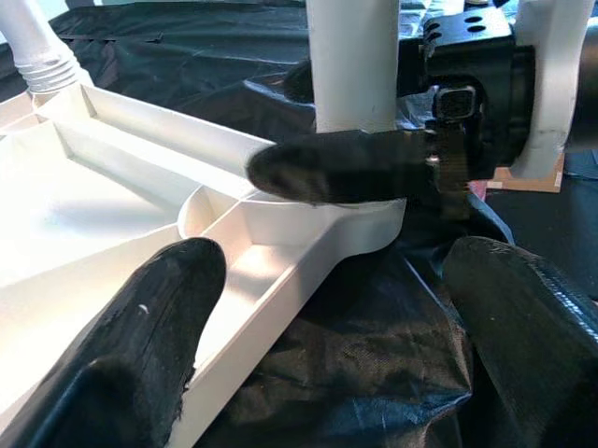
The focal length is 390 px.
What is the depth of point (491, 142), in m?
0.129
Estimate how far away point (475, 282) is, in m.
0.087
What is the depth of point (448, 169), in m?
0.126
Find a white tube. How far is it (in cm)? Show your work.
Position in the image: (353, 33)
Edges: (312, 66), (396, 66)
Apparent size = 396 - 312 = 84 px
True size: about 3.2 cm
Distance from the camera = focal length * true size / apparent size = 390 * 3.2 / 84 = 14.9 cm
